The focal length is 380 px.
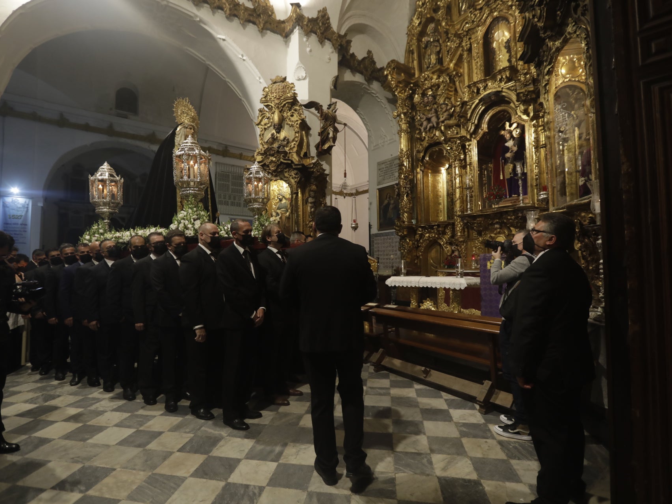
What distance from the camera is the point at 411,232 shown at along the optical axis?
10265 millimetres

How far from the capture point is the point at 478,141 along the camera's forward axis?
29.1 feet

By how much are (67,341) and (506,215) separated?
815 cm

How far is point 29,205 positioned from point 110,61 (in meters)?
5.43

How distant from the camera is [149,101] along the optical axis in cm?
1380

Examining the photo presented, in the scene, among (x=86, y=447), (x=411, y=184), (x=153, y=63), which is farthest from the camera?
(x=153, y=63)

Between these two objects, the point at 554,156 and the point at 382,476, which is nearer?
the point at 382,476

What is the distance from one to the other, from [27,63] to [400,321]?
44.9 ft

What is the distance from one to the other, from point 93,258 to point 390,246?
850 cm

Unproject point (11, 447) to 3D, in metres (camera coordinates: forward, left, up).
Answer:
(2.84, 2.51, -1.51)

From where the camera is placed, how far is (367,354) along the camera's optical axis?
5789 mm

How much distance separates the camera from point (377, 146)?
40.9 ft

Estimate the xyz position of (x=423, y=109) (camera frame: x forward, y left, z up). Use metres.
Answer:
(9.88, -2.24, 3.68)

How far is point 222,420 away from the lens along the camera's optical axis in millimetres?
3522

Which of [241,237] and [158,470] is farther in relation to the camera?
[241,237]

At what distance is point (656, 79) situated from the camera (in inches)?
64.2

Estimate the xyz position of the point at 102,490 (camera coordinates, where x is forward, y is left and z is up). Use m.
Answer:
(2.36, 1.48, -1.52)

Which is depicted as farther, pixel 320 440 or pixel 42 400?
pixel 42 400

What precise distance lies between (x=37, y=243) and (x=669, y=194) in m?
14.4

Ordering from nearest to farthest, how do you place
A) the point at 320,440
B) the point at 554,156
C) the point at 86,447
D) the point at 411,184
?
the point at 320,440 → the point at 86,447 → the point at 554,156 → the point at 411,184

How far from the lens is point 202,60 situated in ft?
29.2

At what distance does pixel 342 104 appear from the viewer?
1480 cm

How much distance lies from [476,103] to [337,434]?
798cm
